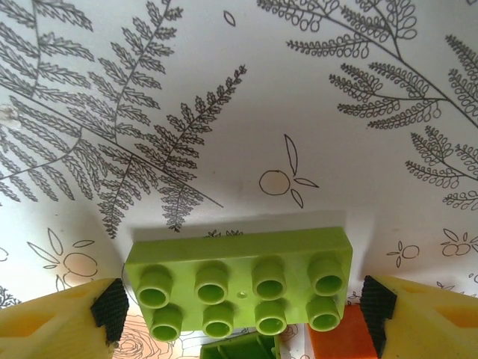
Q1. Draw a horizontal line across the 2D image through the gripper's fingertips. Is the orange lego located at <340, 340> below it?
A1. Yes.

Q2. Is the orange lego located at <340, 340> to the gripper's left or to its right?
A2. To center on the orange lego located at <340, 340>, the arm must translate right.

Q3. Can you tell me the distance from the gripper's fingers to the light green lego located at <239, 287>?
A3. The light green lego located at <239, 287> is located 8 millimetres from the end effector's fingertips.

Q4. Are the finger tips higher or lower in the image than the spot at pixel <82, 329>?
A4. In the image, the finger tips appear higher than the spot at pixel <82, 329>.

